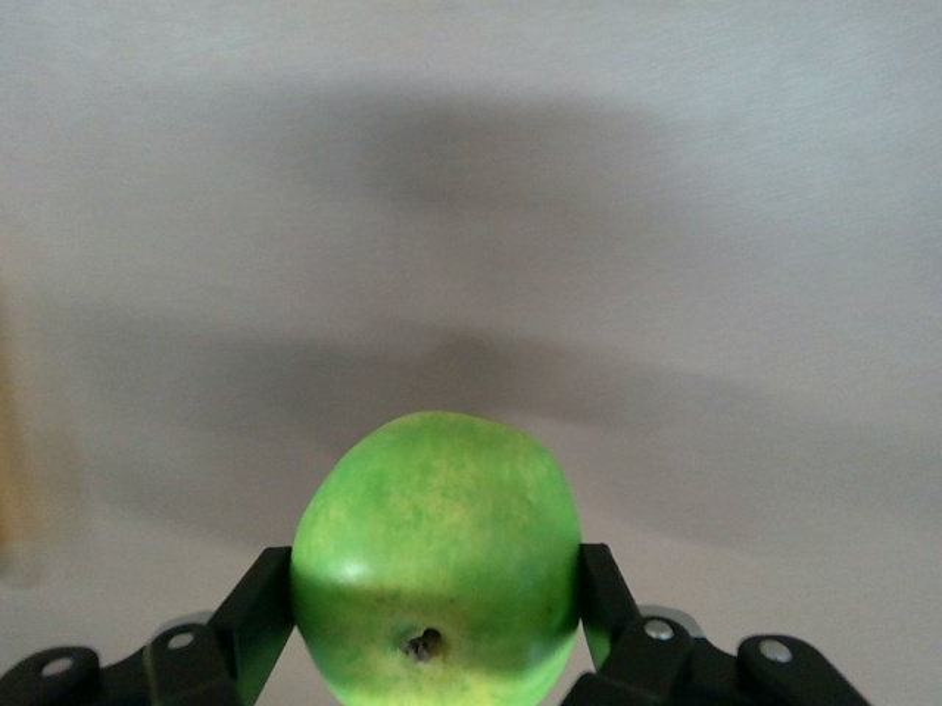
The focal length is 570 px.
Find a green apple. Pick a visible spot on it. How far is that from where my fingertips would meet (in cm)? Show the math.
Where the fingertips would meet: pixel (436, 562), depth ≈ 16.4 cm
Green apple: pixel (436, 550), depth ≈ 12.2 cm
Ahead = object depth - fingertip depth = 12.2 - 16.4 = -4.2 cm
Right of the fingertips ≈ 0.3 cm
Down from the fingertips ≈ -1.8 cm
Straight-line distance = sqrt(ahead^2 + right^2 + down^2) = sqrt((-4.2)^2 + 0.3^2 + (-1.8)^2) = 4.6 cm
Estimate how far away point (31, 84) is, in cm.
25.0
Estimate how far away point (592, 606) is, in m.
0.13
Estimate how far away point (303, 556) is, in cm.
13.4
